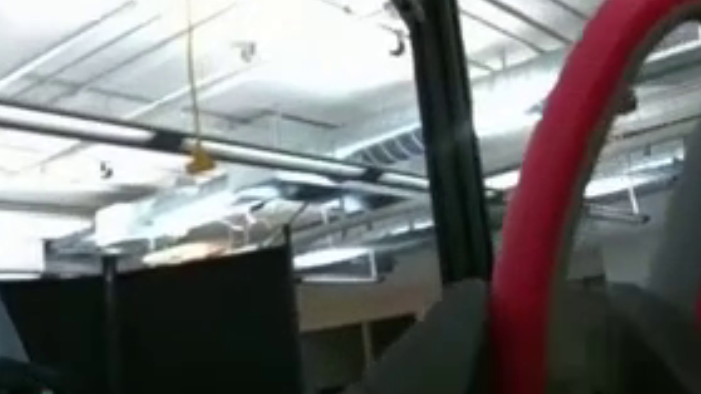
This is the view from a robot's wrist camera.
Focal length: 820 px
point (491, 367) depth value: 0.09 meters.
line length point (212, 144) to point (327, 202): 0.88 meters.
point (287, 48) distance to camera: 4.16 meters.
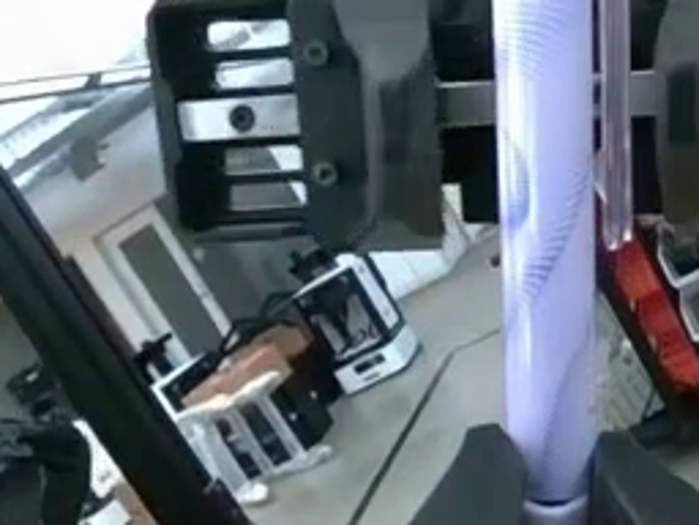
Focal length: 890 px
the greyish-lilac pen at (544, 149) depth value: 0.09 meters.
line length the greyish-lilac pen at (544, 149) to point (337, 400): 5.56 meters.
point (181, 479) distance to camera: 0.55 meters.
